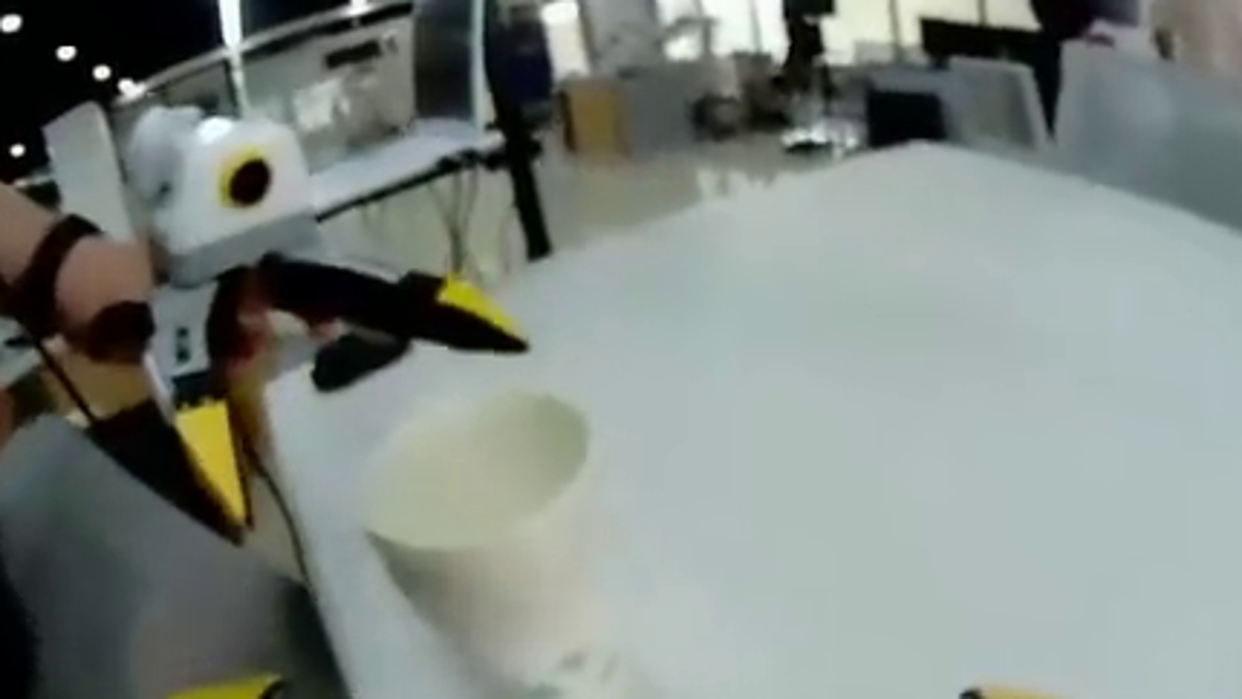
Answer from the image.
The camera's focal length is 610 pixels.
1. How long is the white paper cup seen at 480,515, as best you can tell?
Probably 9.8 cm.
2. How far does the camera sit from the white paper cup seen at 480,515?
Approximately 19.2 cm.
